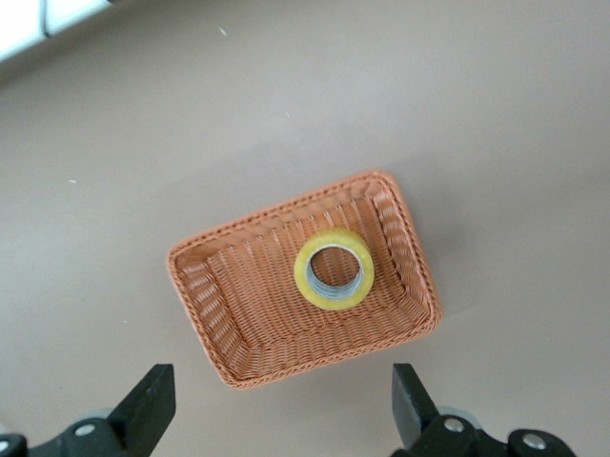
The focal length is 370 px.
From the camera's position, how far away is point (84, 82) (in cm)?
54.8

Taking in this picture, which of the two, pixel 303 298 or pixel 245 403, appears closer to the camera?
pixel 303 298

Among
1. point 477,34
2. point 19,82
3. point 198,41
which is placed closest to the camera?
point 477,34

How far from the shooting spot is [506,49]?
490mm

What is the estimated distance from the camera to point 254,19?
0.510 meters

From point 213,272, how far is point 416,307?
12.34 inches

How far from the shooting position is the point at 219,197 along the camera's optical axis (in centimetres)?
56.4

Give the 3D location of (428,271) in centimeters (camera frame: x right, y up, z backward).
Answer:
(16.1, -5.3, -49.5)

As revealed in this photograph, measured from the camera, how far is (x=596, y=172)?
0.509m

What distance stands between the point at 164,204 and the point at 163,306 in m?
0.170

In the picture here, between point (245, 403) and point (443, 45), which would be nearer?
point (443, 45)

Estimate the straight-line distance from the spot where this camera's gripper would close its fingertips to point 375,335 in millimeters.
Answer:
393

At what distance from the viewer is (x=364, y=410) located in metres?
0.610

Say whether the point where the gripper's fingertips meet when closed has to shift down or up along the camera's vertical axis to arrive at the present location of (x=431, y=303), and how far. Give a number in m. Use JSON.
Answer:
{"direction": "down", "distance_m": 0.033}

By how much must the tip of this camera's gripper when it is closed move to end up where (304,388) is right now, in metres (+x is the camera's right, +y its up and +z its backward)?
(0.005, -0.198, -0.449)

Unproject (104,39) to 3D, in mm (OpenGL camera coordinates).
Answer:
(-297, 282, -534)

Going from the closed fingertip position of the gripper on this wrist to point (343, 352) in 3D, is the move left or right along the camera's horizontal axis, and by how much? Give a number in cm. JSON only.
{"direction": "right", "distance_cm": 6.1}

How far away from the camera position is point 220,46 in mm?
521

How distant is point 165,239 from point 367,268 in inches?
12.61

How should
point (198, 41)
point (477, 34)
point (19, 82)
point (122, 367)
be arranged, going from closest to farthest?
point (477, 34), point (198, 41), point (19, 82), point (122, 367)

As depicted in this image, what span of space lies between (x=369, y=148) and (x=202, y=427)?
552mm

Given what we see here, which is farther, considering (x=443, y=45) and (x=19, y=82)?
(x=19, y=82)

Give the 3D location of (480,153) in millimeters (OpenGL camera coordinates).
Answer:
(244, 111, -518)

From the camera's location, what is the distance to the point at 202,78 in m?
0.532

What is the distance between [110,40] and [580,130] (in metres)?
0.677

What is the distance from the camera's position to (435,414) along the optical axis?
11.4 cm

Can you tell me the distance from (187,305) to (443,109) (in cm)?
45.7
